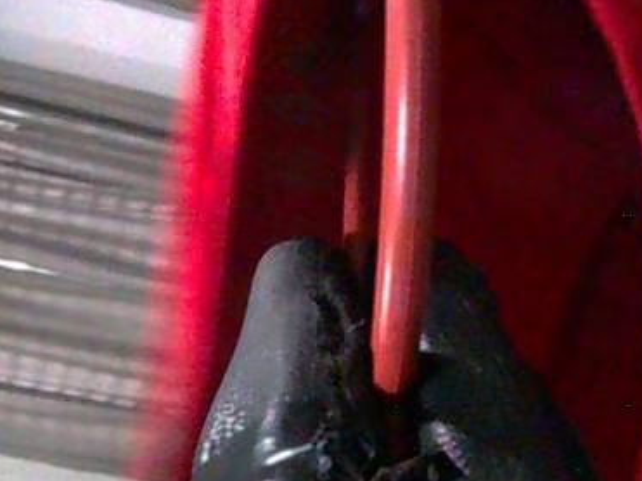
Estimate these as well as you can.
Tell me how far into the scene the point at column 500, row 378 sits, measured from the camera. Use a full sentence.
The point at column 500, row 378 sits 7 cm from the camera.
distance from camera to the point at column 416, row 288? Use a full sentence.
The depth of the point at column 416, row 288 is 7 cm.
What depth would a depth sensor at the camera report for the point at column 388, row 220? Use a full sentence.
From where the picture was taken, the point at column 388, row 220 is about 6 cm away.
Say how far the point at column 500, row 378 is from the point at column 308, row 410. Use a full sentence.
As the crow flies, the point at column 500, row 378 to the point at column 308, row 410 is 2 cm.
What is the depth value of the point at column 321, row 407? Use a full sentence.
Measured from the camera, the point at column 321, row 407 is 6 cm away.
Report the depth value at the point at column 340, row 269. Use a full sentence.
From the lens, the point at column 340, row 269 is about 8 cm away.
